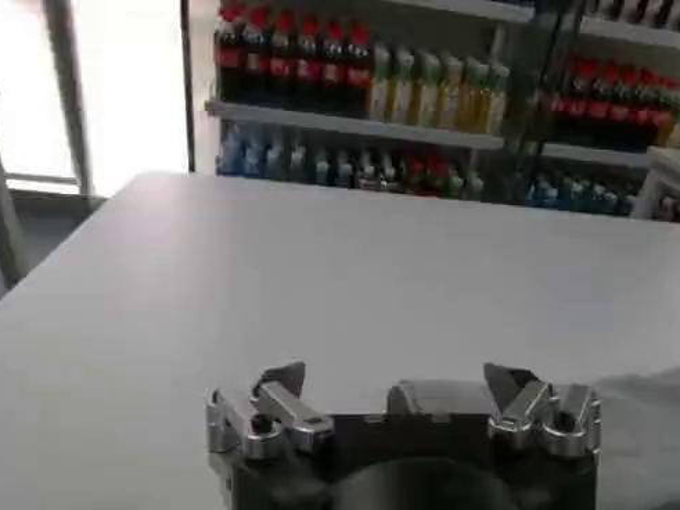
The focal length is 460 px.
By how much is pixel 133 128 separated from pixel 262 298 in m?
1.810

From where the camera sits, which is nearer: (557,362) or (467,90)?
(557,362)

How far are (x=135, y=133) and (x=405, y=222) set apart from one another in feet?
5.633

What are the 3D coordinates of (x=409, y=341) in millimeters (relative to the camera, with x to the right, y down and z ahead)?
(59, 73, 383)

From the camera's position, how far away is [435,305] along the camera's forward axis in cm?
43.5

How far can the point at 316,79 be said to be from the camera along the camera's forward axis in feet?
4.277

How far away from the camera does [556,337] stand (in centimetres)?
40.7

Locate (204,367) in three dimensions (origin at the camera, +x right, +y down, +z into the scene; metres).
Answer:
(-0.097, 0.081, 0.334)

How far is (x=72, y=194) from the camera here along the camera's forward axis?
2.075m

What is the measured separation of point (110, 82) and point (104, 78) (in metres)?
0.023

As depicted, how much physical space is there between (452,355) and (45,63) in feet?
6.872

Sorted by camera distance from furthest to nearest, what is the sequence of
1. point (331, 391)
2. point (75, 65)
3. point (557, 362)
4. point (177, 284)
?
point (75, 65) > point (177, 284) > point (557, 362) > point (331, 391)

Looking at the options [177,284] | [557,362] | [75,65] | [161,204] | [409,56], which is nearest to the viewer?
[557,362]

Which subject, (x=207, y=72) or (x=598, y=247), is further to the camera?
(x=207, y=72)

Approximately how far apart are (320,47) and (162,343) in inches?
44.57

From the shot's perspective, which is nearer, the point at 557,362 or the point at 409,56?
the point at 557,362

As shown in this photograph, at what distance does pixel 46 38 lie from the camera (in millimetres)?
1803

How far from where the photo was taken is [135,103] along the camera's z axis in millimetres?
1904

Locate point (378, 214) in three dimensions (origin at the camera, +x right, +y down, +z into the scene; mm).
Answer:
(52, -54, 606)

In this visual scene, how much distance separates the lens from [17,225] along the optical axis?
1103mm

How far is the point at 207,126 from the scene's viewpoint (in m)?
1.398

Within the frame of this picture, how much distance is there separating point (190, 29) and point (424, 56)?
644 mm

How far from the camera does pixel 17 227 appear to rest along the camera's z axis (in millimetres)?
1104
